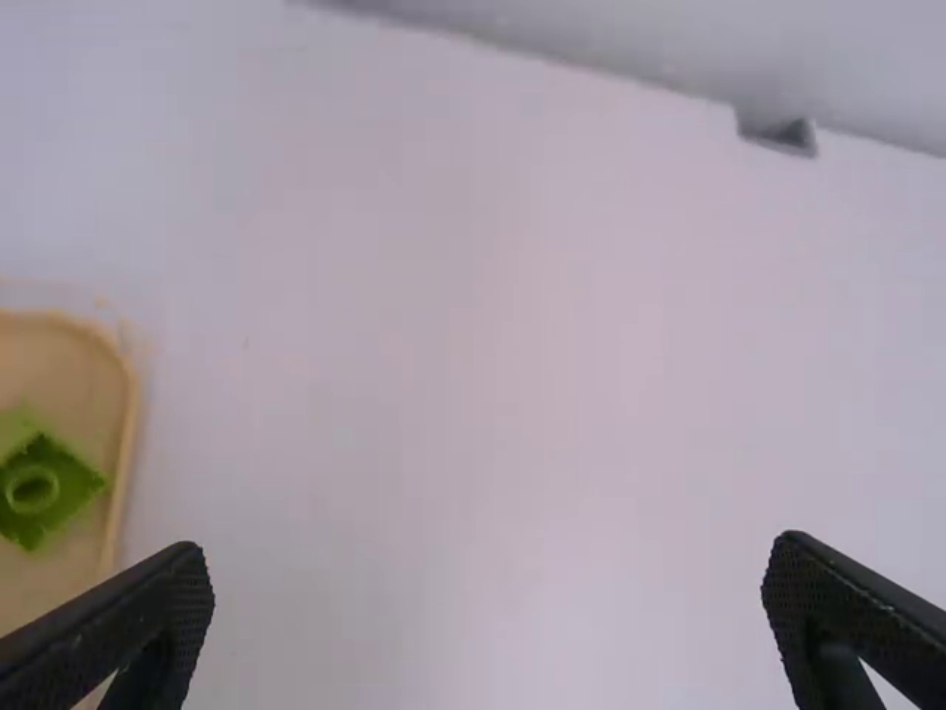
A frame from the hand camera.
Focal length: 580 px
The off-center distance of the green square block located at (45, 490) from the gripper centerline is fifteen centimetres left.
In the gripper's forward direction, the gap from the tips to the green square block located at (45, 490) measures eight centimetres.
